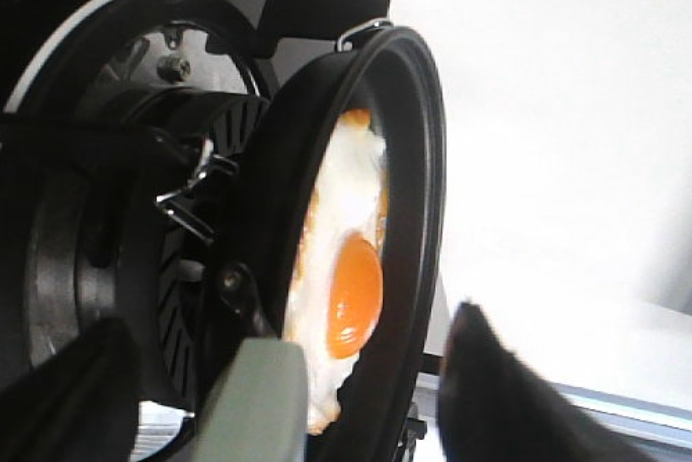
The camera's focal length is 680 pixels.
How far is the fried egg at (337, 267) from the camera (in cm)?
23.7
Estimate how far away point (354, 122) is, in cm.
22.6
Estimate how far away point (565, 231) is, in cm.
67.2
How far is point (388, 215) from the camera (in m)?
0.28
